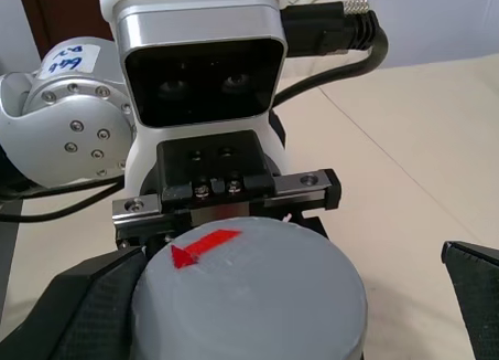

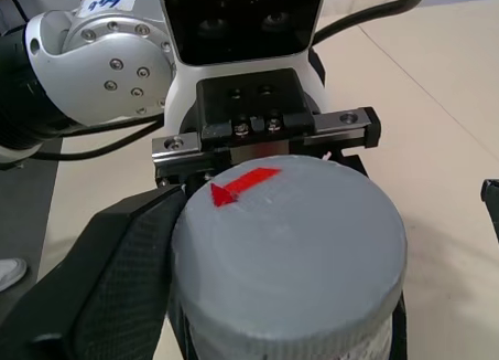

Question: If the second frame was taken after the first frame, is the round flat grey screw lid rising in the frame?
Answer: Yes

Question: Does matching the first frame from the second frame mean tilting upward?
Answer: Yes

